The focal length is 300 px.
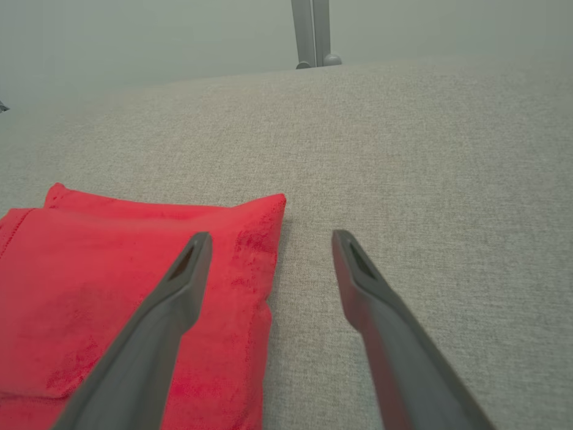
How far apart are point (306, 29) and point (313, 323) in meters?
0.649

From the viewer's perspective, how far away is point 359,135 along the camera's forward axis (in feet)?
0.889

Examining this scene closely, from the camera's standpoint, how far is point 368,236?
207mm

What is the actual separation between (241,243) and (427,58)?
1.119 ft

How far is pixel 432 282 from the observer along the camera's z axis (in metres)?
0.184

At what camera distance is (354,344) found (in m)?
0.170

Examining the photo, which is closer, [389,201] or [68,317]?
[68,317]

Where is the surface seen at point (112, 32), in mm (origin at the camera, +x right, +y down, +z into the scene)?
(-414, -439, 676)

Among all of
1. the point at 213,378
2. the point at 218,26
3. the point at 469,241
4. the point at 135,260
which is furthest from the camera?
the point at 218,26

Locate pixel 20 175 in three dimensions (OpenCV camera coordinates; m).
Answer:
(-0.309, -0.046, 0.319)

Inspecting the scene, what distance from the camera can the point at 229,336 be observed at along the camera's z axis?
0.151m

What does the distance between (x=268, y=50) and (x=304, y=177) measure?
1.806 ft

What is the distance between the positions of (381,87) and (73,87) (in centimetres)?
88.6

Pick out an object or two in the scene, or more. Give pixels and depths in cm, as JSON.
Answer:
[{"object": "garment", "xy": [82, 290], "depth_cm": 16.5}]

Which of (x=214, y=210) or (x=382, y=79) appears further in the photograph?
(x=382, y=79)

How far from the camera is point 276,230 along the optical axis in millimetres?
191

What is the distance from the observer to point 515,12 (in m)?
0.569

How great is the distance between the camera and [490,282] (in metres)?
0.180
